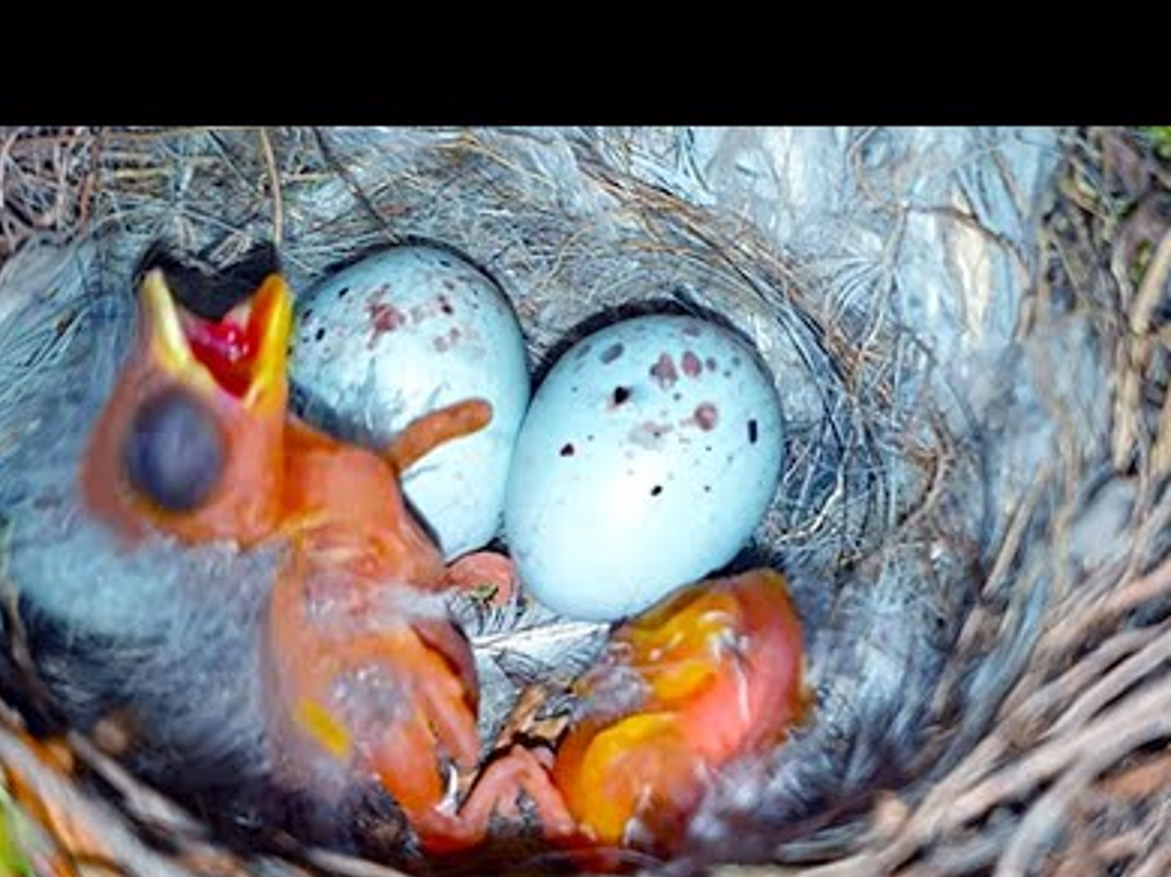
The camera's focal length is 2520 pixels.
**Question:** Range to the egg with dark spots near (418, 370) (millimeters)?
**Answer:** Its depth is about 149 mm.

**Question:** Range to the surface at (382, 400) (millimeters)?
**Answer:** Its depth is about 150 mm.

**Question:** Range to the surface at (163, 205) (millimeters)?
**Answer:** Its depth is about 159 mm.

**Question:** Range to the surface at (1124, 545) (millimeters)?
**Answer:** Its depth is about 143 mm.

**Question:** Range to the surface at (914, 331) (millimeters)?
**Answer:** Its depth is about 157 mm.

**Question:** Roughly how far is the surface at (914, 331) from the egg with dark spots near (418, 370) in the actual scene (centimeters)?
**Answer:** ~3.2 cm

